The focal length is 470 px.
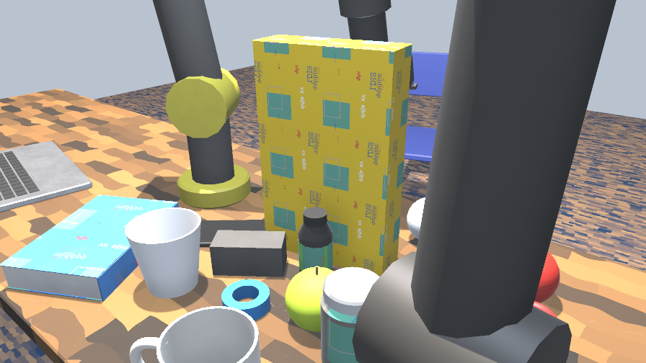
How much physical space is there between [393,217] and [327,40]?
0.773 ft

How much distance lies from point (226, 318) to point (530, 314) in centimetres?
29.0

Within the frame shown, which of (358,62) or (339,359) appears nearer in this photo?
(339,359)

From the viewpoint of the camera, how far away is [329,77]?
545 millimetres

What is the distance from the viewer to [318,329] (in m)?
0.51

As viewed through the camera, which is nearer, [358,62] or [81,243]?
[358,62]

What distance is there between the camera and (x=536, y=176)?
0.23 meters

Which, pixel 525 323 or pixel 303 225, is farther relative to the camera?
pixel 303 225

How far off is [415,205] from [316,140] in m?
0.19

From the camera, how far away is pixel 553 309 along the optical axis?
56.2 centimetres

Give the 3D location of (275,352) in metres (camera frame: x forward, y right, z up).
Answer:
(0.503, -0.051, -0.182)

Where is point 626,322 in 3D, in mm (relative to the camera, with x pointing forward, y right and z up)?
(541, 348, -161)

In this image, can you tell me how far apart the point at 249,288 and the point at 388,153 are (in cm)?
23.6

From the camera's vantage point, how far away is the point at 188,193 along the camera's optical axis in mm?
796

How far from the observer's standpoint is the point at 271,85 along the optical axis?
1.930 feet

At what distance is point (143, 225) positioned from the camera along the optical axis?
60.1 centimetres

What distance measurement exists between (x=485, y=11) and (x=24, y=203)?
0.85 meters

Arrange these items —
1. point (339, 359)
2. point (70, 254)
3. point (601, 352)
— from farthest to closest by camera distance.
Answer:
1. point (70, 254)
2. point (601, 352)
3. point (339, 359)

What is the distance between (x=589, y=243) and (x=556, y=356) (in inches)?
92.32

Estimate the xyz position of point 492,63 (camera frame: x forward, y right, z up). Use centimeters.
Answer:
(21.8, 7.8, 5.5)

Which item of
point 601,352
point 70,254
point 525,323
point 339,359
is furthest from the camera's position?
point 70,254

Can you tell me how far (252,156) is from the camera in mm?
1022

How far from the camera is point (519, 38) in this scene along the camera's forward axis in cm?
20.8
